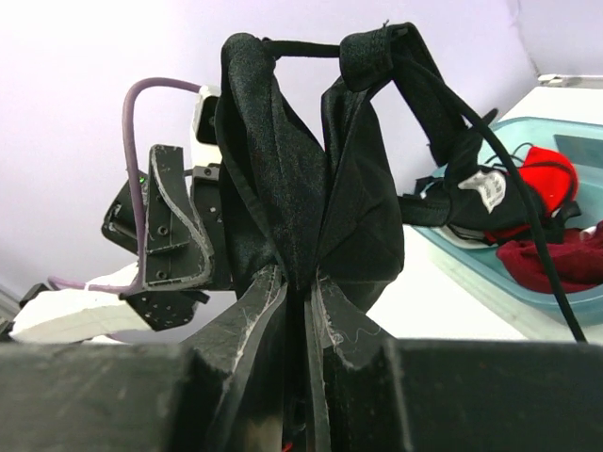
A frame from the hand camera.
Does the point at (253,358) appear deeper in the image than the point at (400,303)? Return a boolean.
False
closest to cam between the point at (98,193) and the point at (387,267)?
Closer: the point at (387,267)
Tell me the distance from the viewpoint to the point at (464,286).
I'd estimate 0.583 meters.
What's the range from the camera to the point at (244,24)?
Maybe 0.672 meters.
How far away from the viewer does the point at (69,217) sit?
The camera is 0.687 meters from the point at (69,217).
